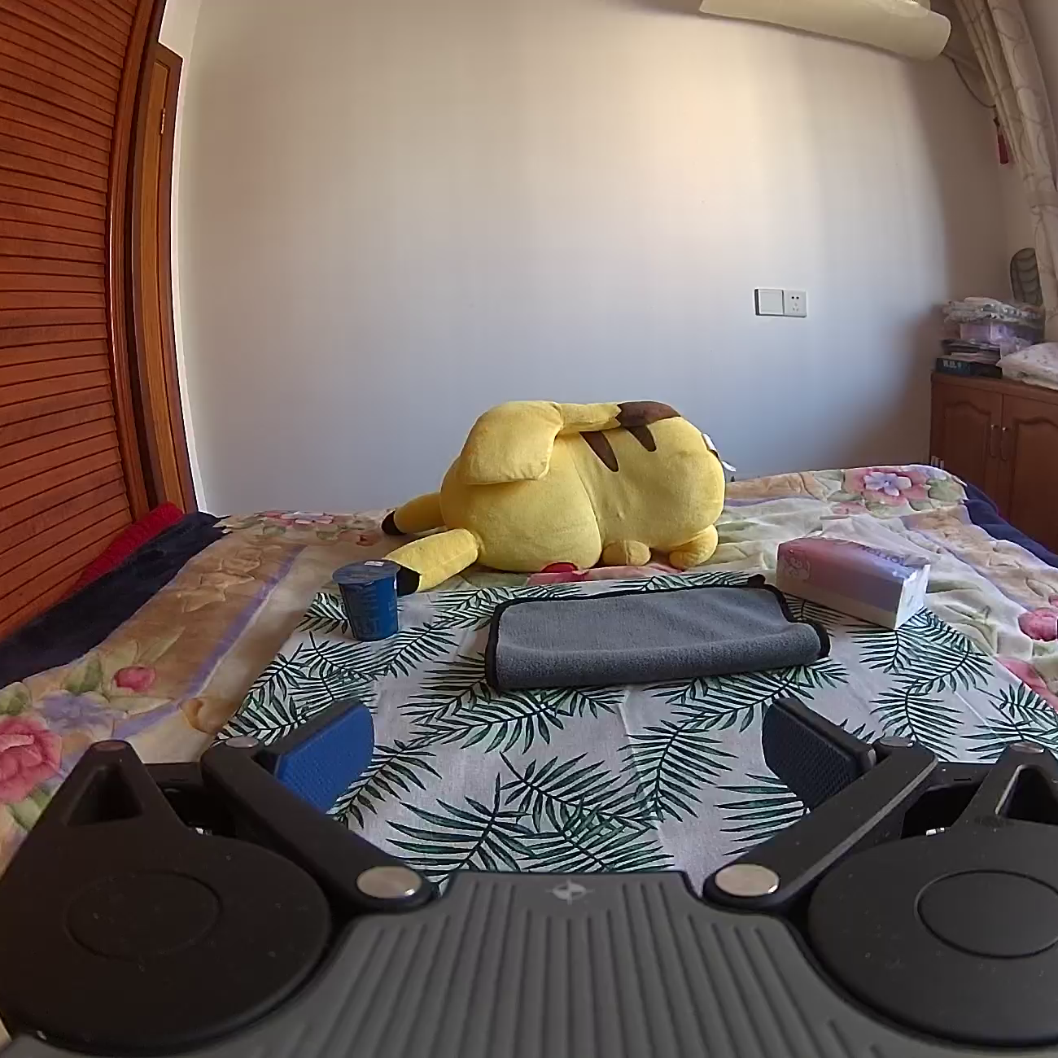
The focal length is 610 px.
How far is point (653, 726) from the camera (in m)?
0.433
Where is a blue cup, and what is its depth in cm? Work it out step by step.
Location: (368, 599)
Endpoints: (366, 561), (366, 640)
Size in the image = 640 − 561 = 79 px
Actual size ≈ 7.9 cm
Depth = focal length × actual size / size in the image = 610 × 7.9 / 79 = 61.0 cm
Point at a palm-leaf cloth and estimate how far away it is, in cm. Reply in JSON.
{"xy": [567, 782], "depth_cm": 37.6}
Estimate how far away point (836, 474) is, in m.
1.113
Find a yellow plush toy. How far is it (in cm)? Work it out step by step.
Location: (583, 509)
Endpoints: (438, 487), (726, 486)
Size in the image = √((726 − 438)² + (487 − 486)²) = 288 px
Actual size ≈ 38.7 cm
Depth = focal length × actual size / size in the image = 610 × 38.7 / 288 = 82.0 cm
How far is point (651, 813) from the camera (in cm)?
34.4
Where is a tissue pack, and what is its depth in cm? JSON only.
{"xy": [852, 579], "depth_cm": 57.4}
